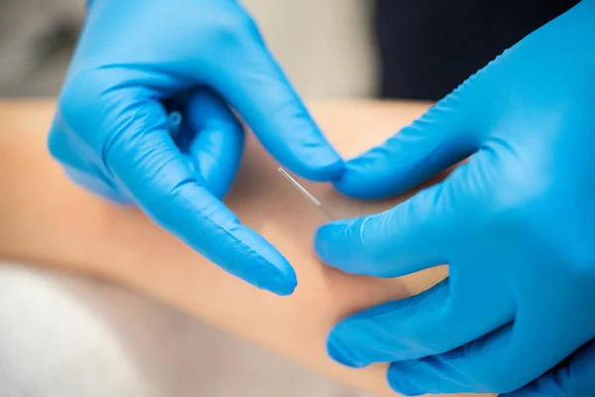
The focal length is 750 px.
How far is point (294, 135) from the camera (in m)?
0.257
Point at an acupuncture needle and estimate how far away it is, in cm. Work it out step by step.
Position in the image: (306, 194)
Edges: (279, 167), (334, 219)
Span in pixels = √((334 − 279)² + (219 − 167)²) = 76 px
Physical span ≈ 2.7 cm
Distance = focal length × physical span ÷ span in pixels = 750 × 2.7 ÷ 76 = 26.6 cm
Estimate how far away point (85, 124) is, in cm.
25.6
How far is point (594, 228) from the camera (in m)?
0.224
